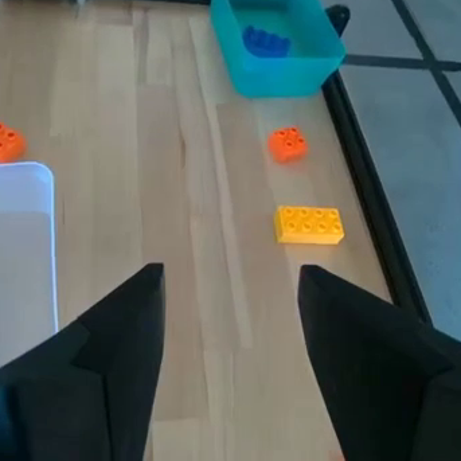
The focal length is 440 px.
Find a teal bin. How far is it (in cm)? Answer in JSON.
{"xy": [276, 34], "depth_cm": 60.6}
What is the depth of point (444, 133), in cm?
175.4
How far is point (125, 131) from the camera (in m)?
0.49
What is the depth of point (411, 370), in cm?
6.1
